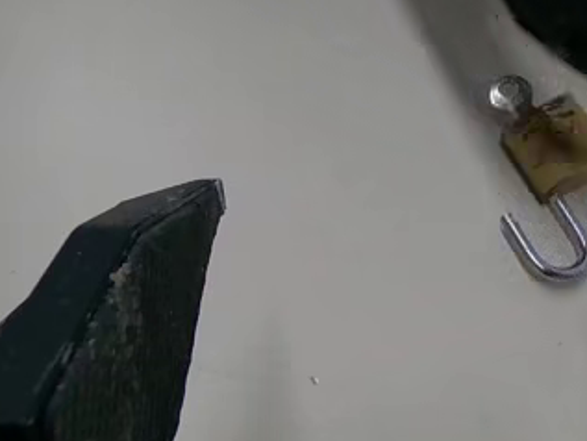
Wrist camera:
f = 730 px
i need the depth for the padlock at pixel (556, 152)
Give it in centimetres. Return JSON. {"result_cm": 19}
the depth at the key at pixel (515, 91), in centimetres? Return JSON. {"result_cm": 21}
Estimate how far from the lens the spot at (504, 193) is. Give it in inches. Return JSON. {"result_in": 8}
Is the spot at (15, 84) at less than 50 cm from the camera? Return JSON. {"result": true}
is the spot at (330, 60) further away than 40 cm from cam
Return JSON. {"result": false}
